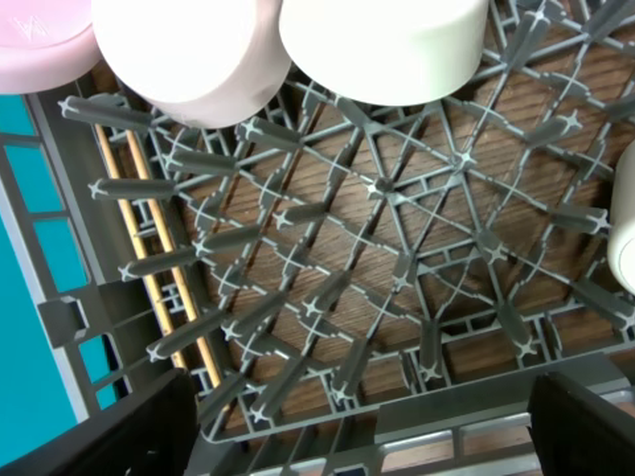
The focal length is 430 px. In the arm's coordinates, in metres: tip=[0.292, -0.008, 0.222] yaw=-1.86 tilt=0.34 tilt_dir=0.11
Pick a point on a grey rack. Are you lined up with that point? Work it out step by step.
Grey rack: pixel (341, 438)
Where the gripper would land: (405, 249)
Gap right in the picture ≈ -0.041 m
Gap up in the picture ≈ -0.132 m
Picture right, in the arm's axes = (cos(yaw), sin(yaw)) = (cos(-1.86), sin(-1.86)) = (-0.285, -0.958)
Picture up, in the arm's axes = (-sin(yaw), cos(yaw)) = (0.958, -0.285)
Move = gap right × picture right + gap up × picture up = -0.041 × (-0.285, -0.958) + (-0.132) × (0.958, -0.285) = (-0.115, 0.077) m
Target = tip + move = (0.292, -0.008) + (-0.115, 0.077) = (0.177, 0.069) m
Distance to move = √((-0.115)² + 0.077²) = 0.138 m
Lined up (within 0.02 m)? 0.138 ≥ 0.02, so no
